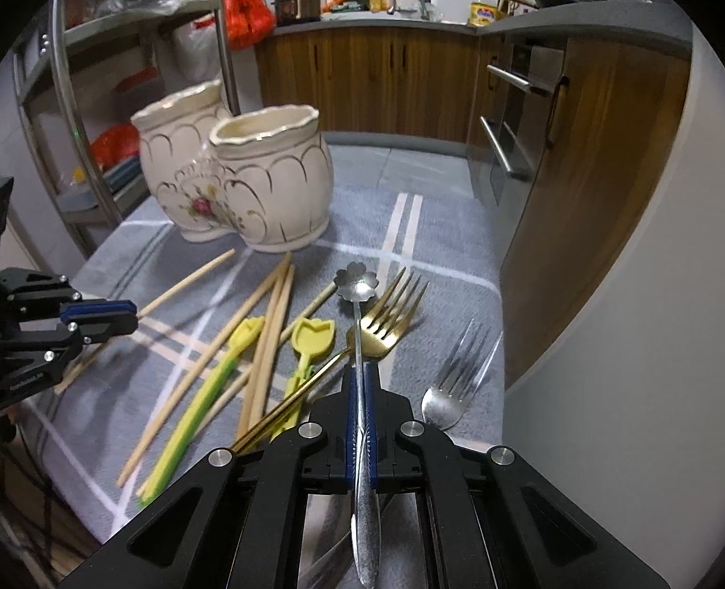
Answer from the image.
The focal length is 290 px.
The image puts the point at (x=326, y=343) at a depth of 163 millimetres.
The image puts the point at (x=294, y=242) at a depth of 217 millimetres.
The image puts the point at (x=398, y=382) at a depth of 153 millimetres.
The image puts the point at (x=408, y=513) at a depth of 107 millimetres.
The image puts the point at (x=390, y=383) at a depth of 152 millimetres.
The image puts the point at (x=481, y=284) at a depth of 198 millimetres.
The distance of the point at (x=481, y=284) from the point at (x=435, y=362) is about 74 millimetres.
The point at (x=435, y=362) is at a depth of 160 millimetres.
